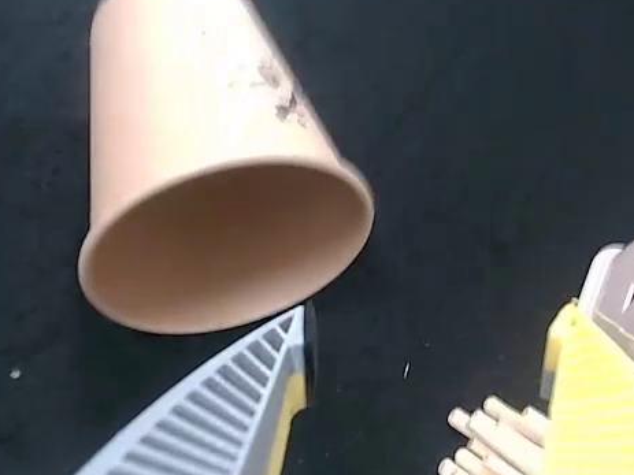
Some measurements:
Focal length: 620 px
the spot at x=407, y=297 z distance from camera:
21.9 cm
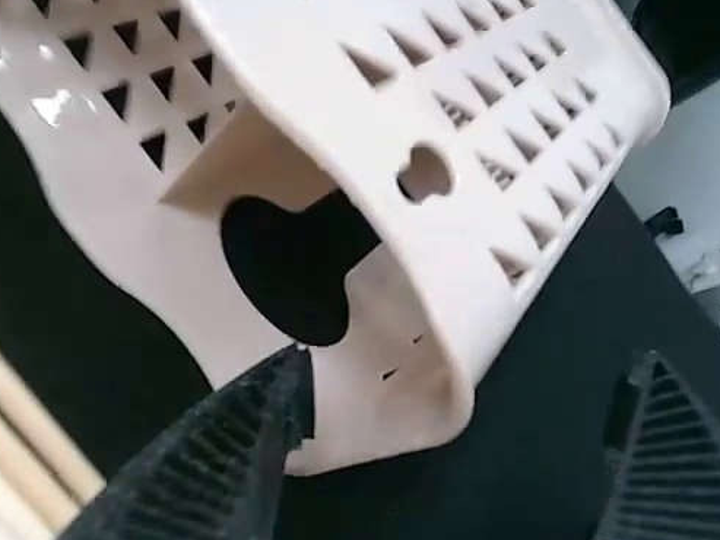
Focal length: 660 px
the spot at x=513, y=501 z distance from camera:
20.2 cm
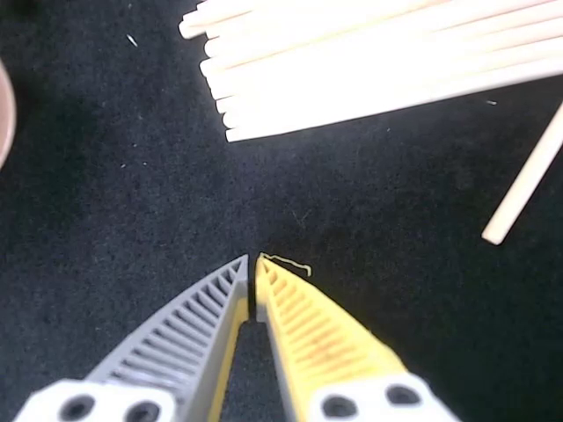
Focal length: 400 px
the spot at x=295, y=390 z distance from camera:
8.2 cm
